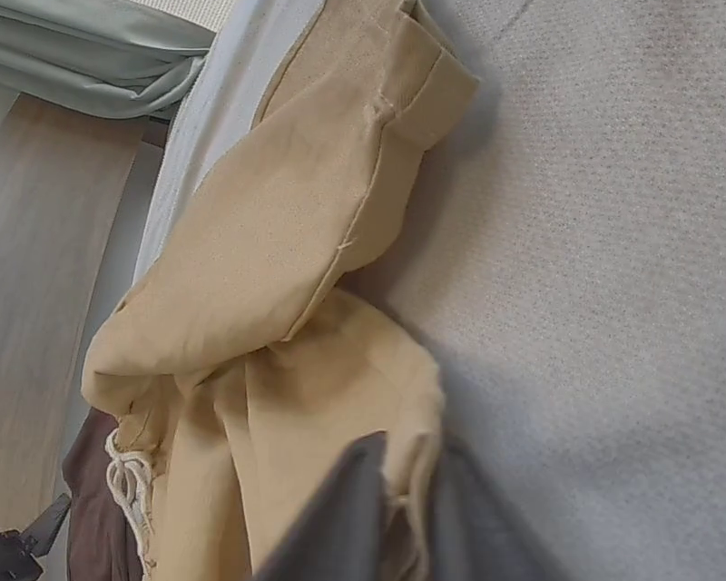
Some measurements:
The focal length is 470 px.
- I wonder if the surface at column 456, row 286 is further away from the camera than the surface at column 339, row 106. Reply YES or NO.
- NO
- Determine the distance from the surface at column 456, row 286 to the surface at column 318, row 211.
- 4.6 centimeters
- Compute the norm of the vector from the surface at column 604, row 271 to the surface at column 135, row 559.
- 49.3 centimeters
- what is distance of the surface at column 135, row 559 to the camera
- 40.8 centimeters
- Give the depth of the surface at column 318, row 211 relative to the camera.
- 13.5 centimeters
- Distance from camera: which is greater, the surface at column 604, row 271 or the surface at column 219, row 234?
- the surface at column 219, row 234
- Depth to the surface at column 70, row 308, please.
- 99.9 centimeters
